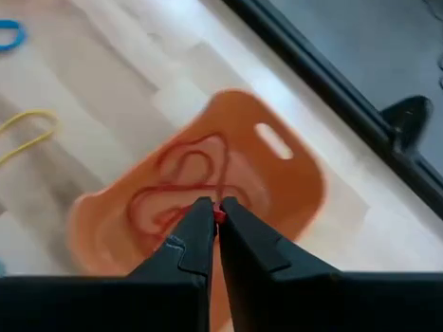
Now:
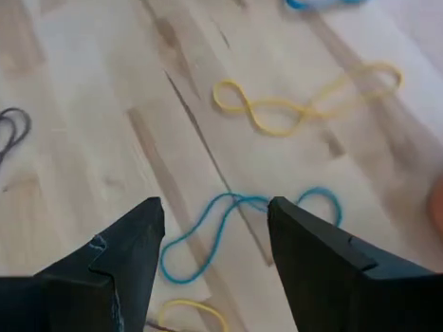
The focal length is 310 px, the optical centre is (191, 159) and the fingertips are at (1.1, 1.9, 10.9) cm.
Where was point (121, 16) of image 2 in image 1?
out of view
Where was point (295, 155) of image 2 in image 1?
out of view
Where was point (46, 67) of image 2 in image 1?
out of view
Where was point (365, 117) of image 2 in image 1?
[25, 166]
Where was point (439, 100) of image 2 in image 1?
[94, 137]
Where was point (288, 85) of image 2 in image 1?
out of view
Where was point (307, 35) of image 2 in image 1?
out of view
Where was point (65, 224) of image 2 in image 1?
out of view
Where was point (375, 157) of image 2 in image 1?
[38, 206]
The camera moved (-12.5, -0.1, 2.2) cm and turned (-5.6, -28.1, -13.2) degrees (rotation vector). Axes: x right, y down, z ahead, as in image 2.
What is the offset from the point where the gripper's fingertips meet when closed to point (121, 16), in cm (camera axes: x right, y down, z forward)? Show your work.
Same point in image 1: out of view, so can't triangulate
Depth ≈ 27.3 cm
Right of the camera = (x − centre x) × depth ÷ focal length = (121 − 191) × 27.3 ÷ 310 = -6.2 cm
Down from the camera = (y − centre y) × depth ÷ focal length = (16 − 159) × 27.3 ÷ 310 = -12.6 cm
From the fingertips = (right, down, depth) − fingertips = (-6.2, -12.6, 27.3) − (1.1, 1.9, 10.9) = (-7.3, -14.5, 16.4) cm
Would closing now pinch that exact spot? no
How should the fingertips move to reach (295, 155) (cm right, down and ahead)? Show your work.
Same point in image 1: out of view, so can't triangulate
Depth ≈ 22.4 cm
Right of the camera = (x − centre x) × depth ÷ focal length = (295 − 191) × 22.4 ÷ 310 = 7.5 cm
Down from the camera = (y − centre y) × depth ÷ focal length = (155 − 159) × 22.4 ÷ 310 = -0.3 cm
From the fingertips = (right, down, depth) − fingertips = (7.5, -0.3, 22.4) − (1.1, 1.9, 10.9) = (6.4, -2.2, 11.5) cm
Would closing now pinch that exact spot? no
